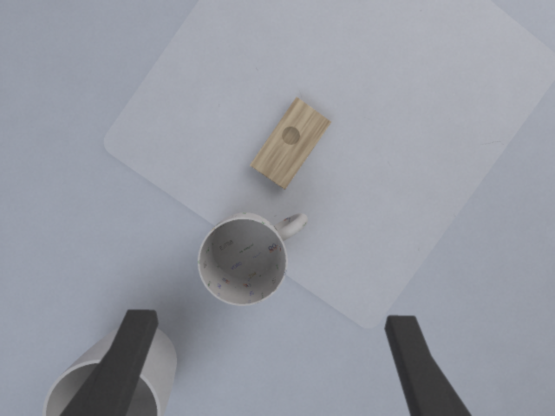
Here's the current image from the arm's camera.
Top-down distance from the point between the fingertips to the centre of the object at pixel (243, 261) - 2.1 cm
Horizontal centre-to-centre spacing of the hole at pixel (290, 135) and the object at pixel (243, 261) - 11.4 cm
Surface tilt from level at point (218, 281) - 88°
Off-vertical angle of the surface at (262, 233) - 90°
